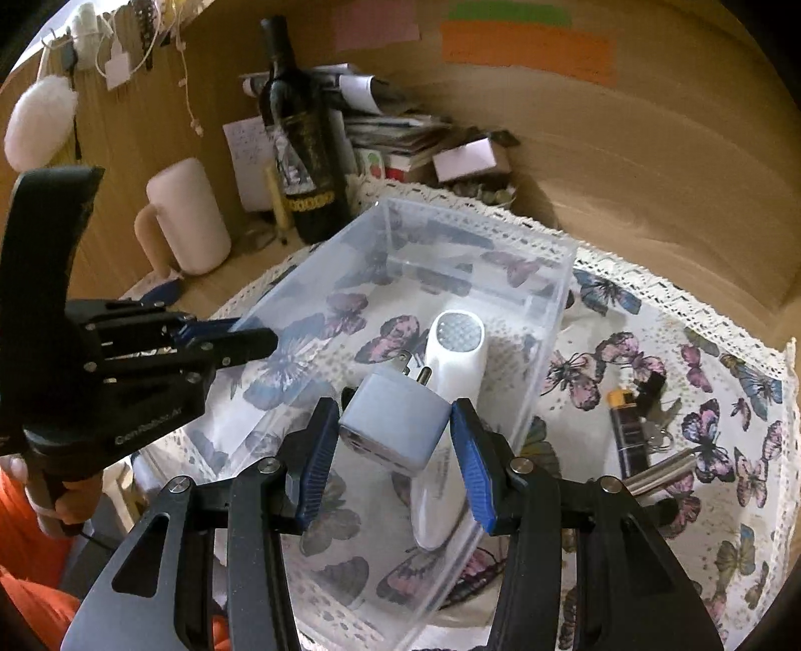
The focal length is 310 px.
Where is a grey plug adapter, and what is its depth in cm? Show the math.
Pixel: (393, 421)
Endpoints: (358, 389), (441, 435)
Size in the image = sqrt((441 - 358)^2 + (435 - 389)^2) = 95 px
Physical size: about 3.4 cm
Depth = focal length * physical size / size in the image = 310 * 3.4 / 95 = 11.1 cm
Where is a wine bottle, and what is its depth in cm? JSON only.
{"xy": [290, 102], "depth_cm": 24.1}
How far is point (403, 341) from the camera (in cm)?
23.5
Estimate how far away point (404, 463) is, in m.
0.104
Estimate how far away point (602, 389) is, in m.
0.188
